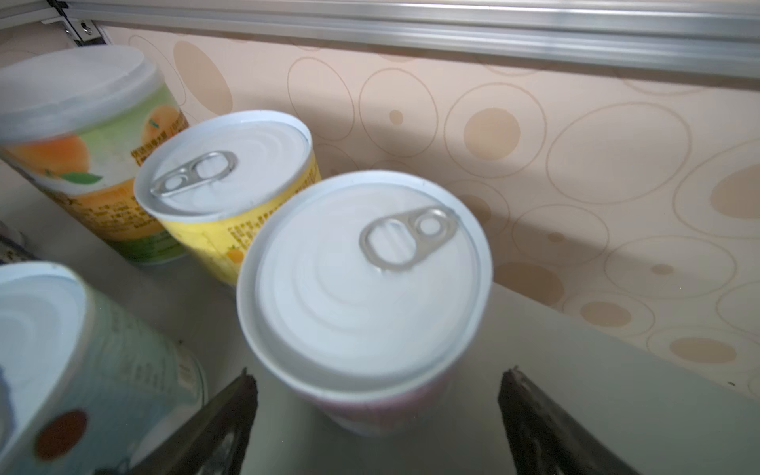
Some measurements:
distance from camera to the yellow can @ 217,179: 11.1 cm.
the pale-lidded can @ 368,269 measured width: 7.0 cm.
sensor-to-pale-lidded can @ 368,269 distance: 8.0 cm.
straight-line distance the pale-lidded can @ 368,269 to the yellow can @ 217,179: 7.8 cm.
